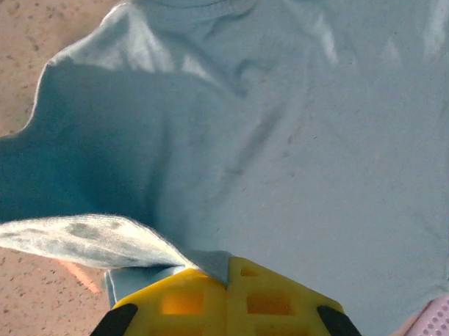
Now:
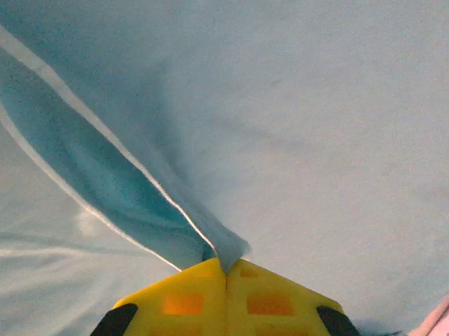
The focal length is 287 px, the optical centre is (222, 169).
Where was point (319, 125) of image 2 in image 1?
[366, 143]
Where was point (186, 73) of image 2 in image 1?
[322, 94]
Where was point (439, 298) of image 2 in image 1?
[403, 318]
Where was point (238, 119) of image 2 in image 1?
[333, 125]
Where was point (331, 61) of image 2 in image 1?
[380, 109]
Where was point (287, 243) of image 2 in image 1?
[329, 217]
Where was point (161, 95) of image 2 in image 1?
[309, 101]
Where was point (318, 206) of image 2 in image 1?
[352, 196]
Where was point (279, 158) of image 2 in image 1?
[343, 155]
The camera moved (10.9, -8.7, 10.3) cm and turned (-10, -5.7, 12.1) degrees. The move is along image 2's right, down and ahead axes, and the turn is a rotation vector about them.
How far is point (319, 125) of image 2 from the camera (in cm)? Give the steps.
In image 1: (366, 143)
Lens distortion: small
With the camera's turn undone = (366, 143) rotated by (10, 5.7, -12.1) degrees = (396, 52)
Shift in x = 396 - 319 = 77 px
Pixels from centre = 396 - 222 = 174 px
Depth = (focal length × move right - pixels from centre × move ahead) / shift = (287 × 10.9 - 174 × 10.3) / 77 = (3128.3 - 1792.2) / 77 = 1336.1 / 77 = 17.4 cm
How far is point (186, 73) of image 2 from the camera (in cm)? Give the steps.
In image 1: (322, 94)
Lens distortion: small
With the camera's turn undone = (322, 94) rotated by (10, 5.7, -12.1) degrees = (338, 8)
Shift in x = 338 - 186 = 152 px
Pixels from centre = 338 - 222 = 116 px
Depth = (focal length × move right - pixels from centre × move ahead) / shift = (287 × 10.9 - 116 × 10.3) / 152 = (3128.3 - 1194.8) / 152 = 1933.5 / 152 = 12.7 cm
